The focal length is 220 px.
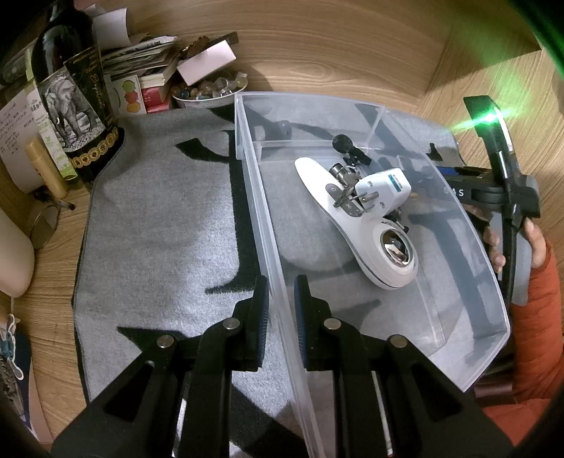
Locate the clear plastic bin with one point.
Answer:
(352, 102)

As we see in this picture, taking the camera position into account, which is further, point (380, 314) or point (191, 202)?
point (191, 202)

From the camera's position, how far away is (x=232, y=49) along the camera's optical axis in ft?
0.79

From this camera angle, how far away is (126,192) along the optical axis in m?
0.17

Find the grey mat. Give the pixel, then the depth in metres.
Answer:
(158, 229), 0.162 metres

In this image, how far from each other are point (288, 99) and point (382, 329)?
0.687ft

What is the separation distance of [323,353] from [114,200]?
0.22m

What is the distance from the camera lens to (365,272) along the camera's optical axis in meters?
0.16

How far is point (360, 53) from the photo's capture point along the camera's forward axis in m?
0.28

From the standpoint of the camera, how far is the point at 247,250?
0.17 meters

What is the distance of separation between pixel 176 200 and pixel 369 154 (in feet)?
0.71

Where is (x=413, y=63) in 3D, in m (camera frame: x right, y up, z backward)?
(0.271, 0.339, -0.287)

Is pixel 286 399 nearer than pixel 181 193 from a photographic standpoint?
Yes

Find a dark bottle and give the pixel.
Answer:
(77, 102)

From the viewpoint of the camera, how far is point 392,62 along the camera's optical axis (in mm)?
289

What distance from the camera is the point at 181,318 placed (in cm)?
12.9

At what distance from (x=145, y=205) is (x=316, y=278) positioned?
16.3cm

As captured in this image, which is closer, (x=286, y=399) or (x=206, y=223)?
(x=286, y=399)

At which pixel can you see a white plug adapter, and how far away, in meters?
(384, 194), 0.152 meters

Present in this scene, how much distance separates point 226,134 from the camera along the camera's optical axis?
0.766ft

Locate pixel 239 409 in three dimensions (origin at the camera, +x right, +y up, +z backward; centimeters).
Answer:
(-2.8, -11.8, -10.2)
